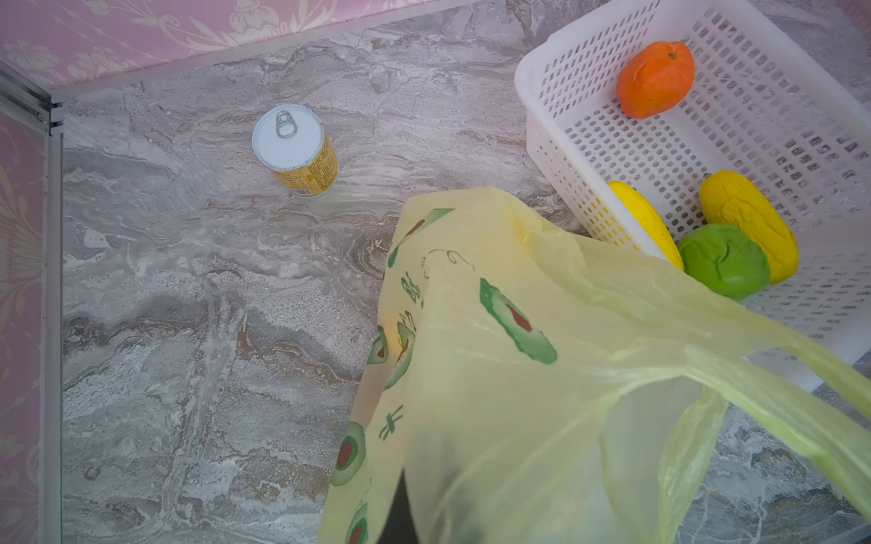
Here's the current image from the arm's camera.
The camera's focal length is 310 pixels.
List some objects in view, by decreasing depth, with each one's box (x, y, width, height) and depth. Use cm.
yellow toy mango: [700, 171, 99, 112]; 33.1 cm
yellow tin can: [252, 105, 87, 92]; 32.4 cm
yellow toy mango: [609, 182, 75, 89]; 31.0 cm

